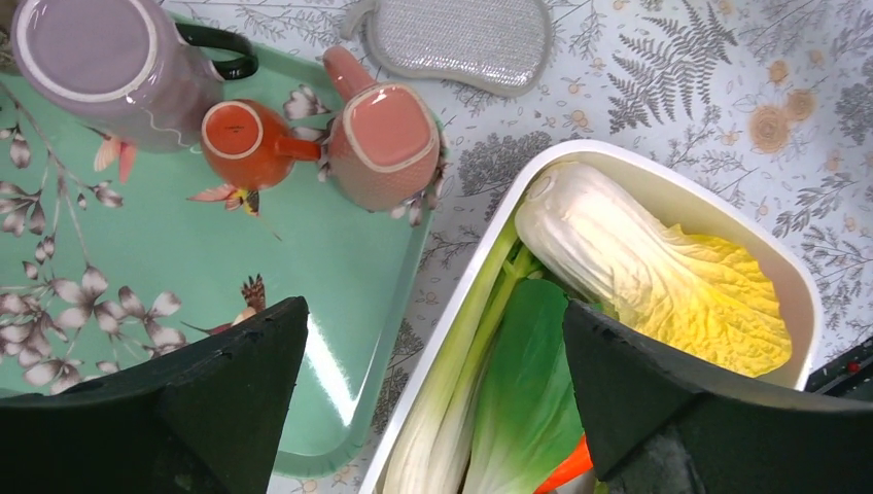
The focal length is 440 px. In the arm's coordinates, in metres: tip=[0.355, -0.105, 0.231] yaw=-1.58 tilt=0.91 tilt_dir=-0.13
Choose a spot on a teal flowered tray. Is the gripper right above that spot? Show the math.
Teal flowered tray: pixel (129, 259)
Going straight down, the gripper lands at: (394, 281)
Gap right in the picture: about -0.198 m
Gap up in the picture: about 0.016 m
Picture right, in the arm's axes = (cos(yaw), sin(yaw)) = (cos(-1.58), sin(-1.58)) = (-0.009, -1.000)
Picture up, in the arm's axes = (-sin(yaw), cos(yaw)) = (1.000, -0.009)
Move = gap right * picture right + gap up * picture up = -0.198 * (-0.009, -1.000) + 0.016 * (1.000, -0.009) = (0.018, 0.198) m
Goal = tip + move = (0.355, -0.105) + (0.018, 0.198) = (0.373, 0.093) m
Distance to move = sqrt(0.018^2 + 0.198^2) = 0.199 m
Lined up (within 0.02 m)? 0.199 >= 0.02, so no
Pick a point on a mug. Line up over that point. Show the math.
Mug: pixel (249, 146)
Going straight down, the gripper lands at: (394, 281)
Gap right in the picture: about -0.099 m
Gap up in the picture: about 0.091 m
Picture right, in the arm's axes = (cos(yaw), sin(yaw)) = (cos(-1.58), sin(-1.58)) = (-0.009, -1.000)
Picture up, in the arm's axes = (-sin(yaw), cos(yaw)) = (1.000, -0.009)
Move = gap right * picture right + gap up * picture up = -0.099 * (-0.009, -1.000) + 0.091 * (1.000, -0.009) = (0.092, 0.098) m
Goal = tip + move = (0.355, -0.105) + (0.092, 0.098) = (0.447, -0.007) m
Distance to move = sqrt(0.092^2 + 0.098^2) = 0.134 m
Lined up already (within 0.02 m)? 0.134 >= 0.02, so no
